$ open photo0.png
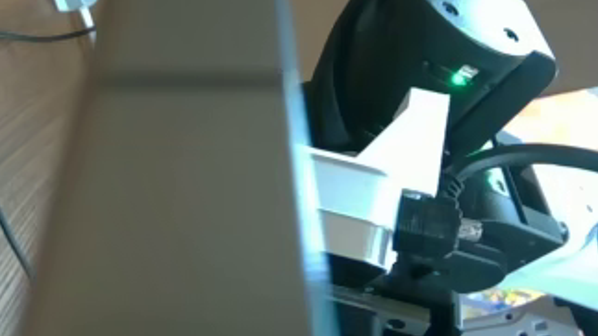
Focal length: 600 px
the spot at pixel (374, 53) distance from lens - 21.7 centimeters
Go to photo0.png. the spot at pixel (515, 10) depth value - 23.0 centimeters
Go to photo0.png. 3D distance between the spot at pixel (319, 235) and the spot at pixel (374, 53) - 10.2 centimeters
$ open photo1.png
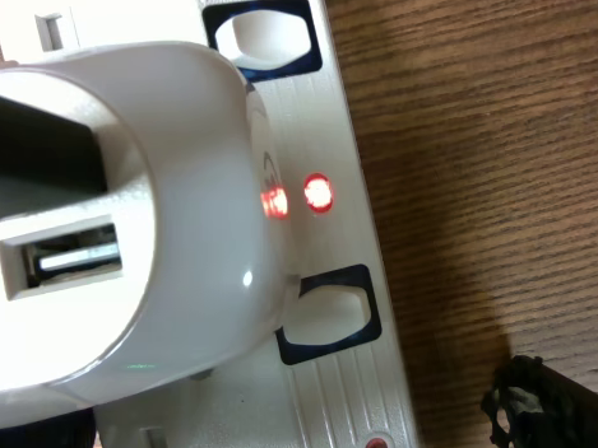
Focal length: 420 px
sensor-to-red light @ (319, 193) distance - 8.1 centimeters
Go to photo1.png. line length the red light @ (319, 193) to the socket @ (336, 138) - 1.1 centimeters
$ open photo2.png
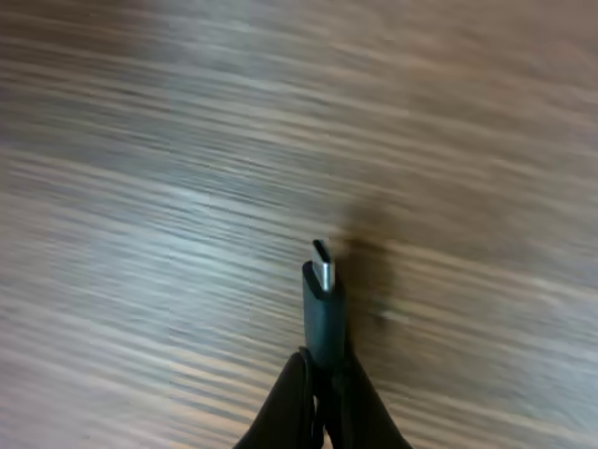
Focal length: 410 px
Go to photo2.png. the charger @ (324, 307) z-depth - 8.2 centimeters
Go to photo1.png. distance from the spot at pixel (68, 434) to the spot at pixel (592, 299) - 11.6 centimeters
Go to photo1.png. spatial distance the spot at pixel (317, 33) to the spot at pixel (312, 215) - 3.6 centimeters
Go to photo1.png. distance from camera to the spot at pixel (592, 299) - 9.3 centimeters
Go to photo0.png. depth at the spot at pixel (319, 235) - 13.4 centimeters
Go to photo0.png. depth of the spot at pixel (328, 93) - 23.3 centimeters
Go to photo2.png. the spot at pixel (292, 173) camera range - 8.1 centimeters
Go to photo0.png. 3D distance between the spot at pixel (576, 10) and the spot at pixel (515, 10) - 77.0 centimeters
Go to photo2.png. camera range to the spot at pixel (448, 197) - 7.3 centimeters
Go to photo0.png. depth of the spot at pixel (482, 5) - 21.9 centimeters
